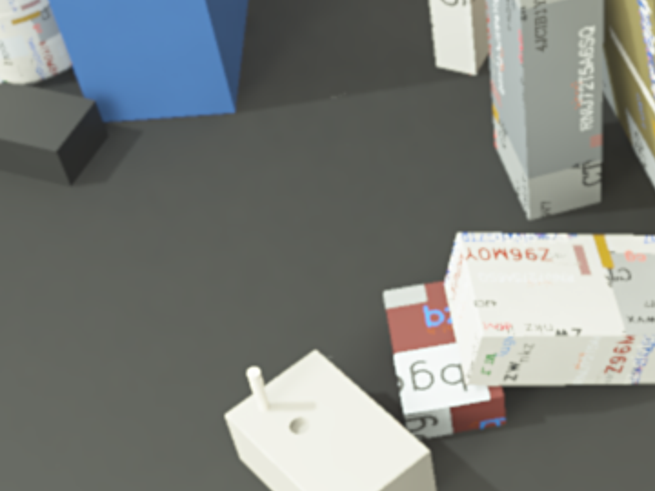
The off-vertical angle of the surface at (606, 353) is 0 degrees.
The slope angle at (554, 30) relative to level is 90 degrees.
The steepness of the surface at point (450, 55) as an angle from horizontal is 90 degrees.
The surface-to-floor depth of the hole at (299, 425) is 0.4 cm.
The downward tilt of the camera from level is 46 degrees.
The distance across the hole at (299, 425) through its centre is 0.8 cm.
